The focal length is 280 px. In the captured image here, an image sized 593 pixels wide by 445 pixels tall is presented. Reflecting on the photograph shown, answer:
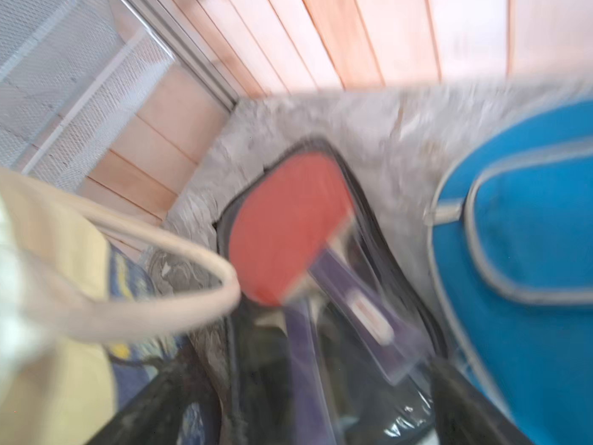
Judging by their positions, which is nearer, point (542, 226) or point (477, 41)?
point (542, 226)

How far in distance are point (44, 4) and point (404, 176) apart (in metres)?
0.49

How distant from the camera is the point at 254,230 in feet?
1.10

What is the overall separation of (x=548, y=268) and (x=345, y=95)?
300mm

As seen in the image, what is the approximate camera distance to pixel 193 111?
52.3 centimetres

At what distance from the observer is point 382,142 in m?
0.29

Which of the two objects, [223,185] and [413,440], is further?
[223,185]

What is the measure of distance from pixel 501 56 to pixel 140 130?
19.82 inches

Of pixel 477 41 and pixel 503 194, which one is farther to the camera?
pixel 477 41

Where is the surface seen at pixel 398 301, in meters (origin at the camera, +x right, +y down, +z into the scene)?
(0.074, 0.052, 0.200)

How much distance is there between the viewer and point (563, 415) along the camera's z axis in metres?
0.12

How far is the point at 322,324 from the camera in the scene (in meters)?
0.23

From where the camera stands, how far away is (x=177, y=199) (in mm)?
531

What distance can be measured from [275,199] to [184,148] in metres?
0.28

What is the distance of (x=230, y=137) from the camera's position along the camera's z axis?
1.705 ft

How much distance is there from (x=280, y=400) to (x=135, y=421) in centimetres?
16.6

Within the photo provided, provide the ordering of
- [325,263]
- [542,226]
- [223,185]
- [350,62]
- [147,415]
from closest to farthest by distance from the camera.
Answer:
1. [147,415]
2. [542,226]
3. [325,263]
4. [350,62]
5. [223,185]

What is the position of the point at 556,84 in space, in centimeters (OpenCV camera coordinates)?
(20.6, -10.2, 21.0)

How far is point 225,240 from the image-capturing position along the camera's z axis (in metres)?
0.36

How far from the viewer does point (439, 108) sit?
0.27m

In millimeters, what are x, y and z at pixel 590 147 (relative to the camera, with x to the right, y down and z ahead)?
(168, -40, 151)

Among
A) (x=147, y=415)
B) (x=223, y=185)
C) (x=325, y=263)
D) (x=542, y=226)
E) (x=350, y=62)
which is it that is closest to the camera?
(x=147, y=415)

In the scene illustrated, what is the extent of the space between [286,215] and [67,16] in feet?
1.28
